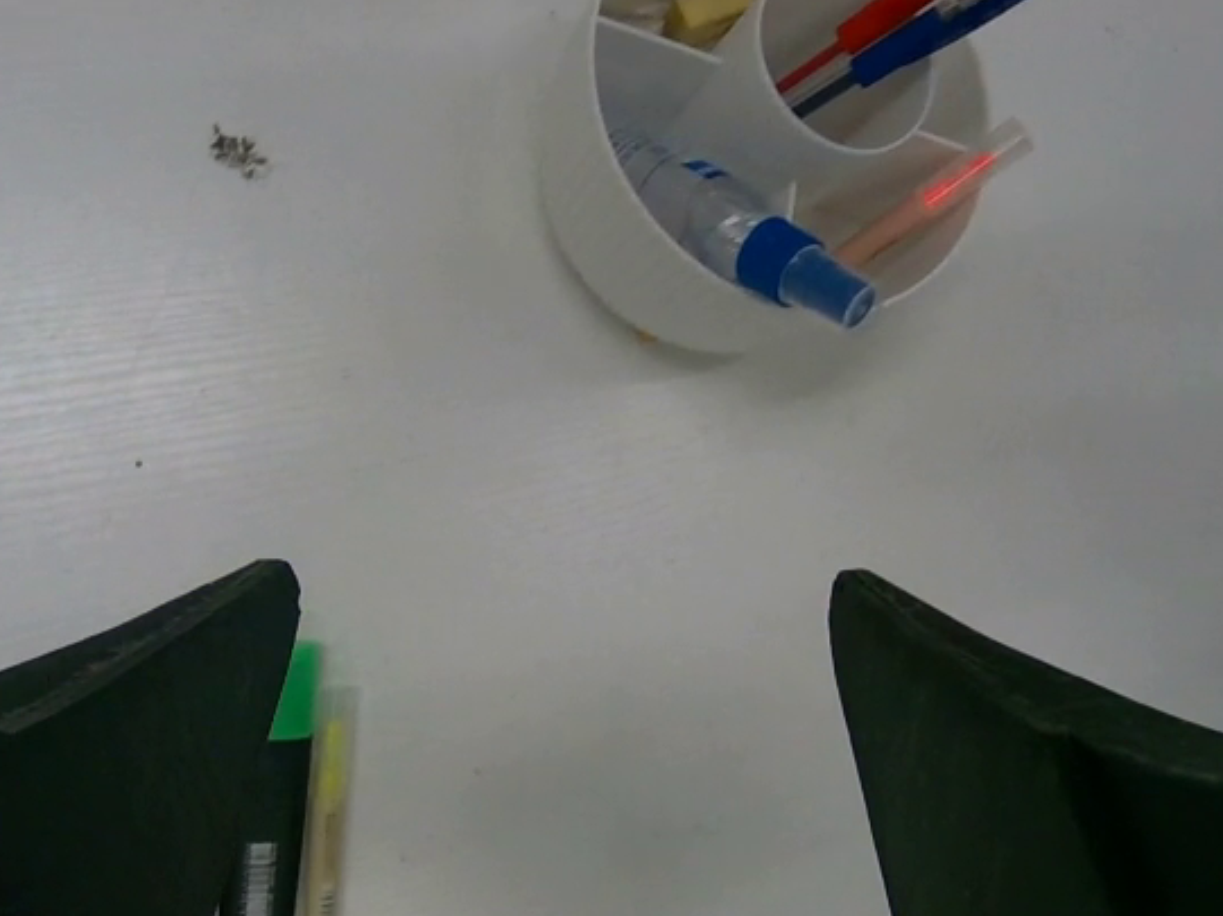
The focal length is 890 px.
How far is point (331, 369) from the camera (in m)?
0.325
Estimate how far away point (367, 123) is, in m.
0.336
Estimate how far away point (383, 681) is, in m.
0.322
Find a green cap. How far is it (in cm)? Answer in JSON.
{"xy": [295, 722], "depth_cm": 29.9}
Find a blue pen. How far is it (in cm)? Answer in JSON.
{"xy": [943, 26], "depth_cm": 25.9}
